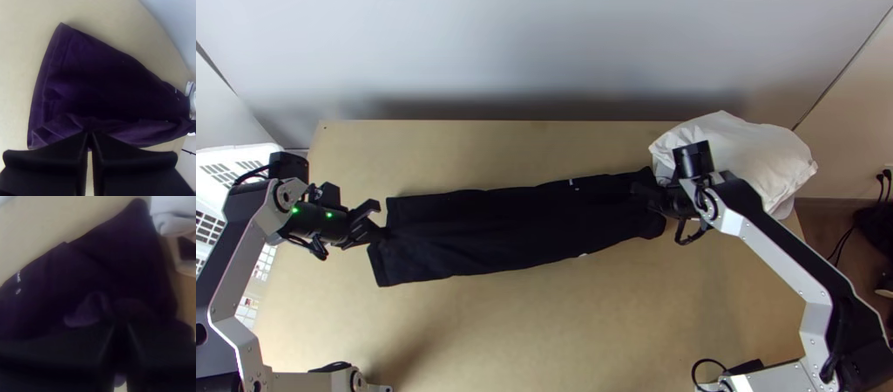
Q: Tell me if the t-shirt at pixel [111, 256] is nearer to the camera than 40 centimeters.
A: yes
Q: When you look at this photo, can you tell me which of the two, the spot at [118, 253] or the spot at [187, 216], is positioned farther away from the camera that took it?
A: spot at [118, 253]
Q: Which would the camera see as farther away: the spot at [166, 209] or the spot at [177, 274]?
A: spot at [177, 274]
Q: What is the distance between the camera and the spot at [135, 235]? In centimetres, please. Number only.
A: 19.0
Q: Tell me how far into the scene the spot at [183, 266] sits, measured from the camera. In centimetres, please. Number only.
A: 18.1
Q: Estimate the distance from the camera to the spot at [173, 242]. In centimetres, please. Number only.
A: 18.2
